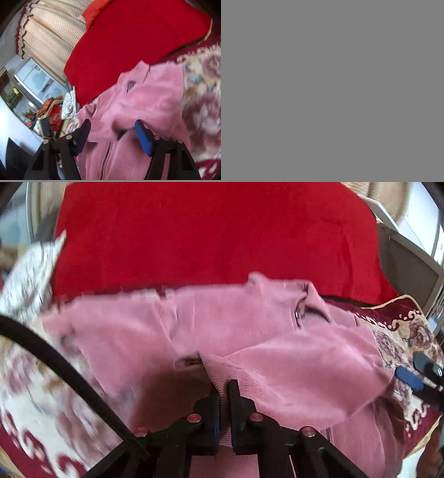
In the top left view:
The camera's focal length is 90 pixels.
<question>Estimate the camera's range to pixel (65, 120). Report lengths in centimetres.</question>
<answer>~86.5 centimetres</answer>
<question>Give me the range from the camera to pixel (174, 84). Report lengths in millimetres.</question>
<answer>~135 millimetres</answer>
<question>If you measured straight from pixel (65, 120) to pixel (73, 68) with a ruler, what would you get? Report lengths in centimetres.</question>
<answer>~60.4 centimetres</answer>
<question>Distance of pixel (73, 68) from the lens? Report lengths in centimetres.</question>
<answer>~80.6 centimetres</answer>
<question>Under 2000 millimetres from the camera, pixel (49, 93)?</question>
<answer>yep</answer>
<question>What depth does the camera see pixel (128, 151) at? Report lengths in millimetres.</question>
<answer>~150 millimetres</answer>
